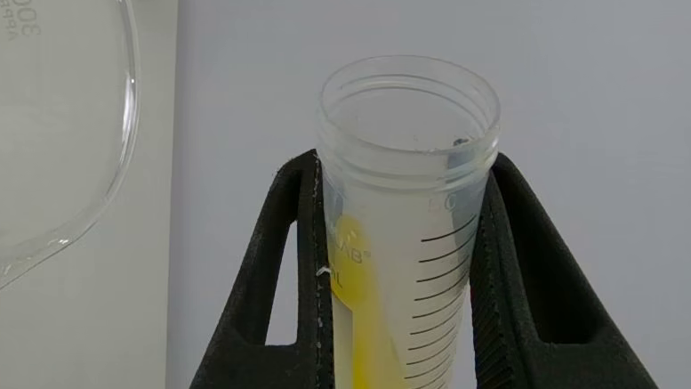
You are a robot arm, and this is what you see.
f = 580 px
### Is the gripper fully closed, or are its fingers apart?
Its fingers are apart, around an object.

### How far from the camera would you say point (303, 47) is? (in centimeters) Digits only.
38.9

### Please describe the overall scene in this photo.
Two black gripper fingers are positioned on either side of a clear, open-topped plastic tube with black graduation lines and a yellow area visible on it. The background is a plain, pale surface. Part of a clear, rounded vessel is visible at the upper left.

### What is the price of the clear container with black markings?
The price of the container cannot be determined from the photo.

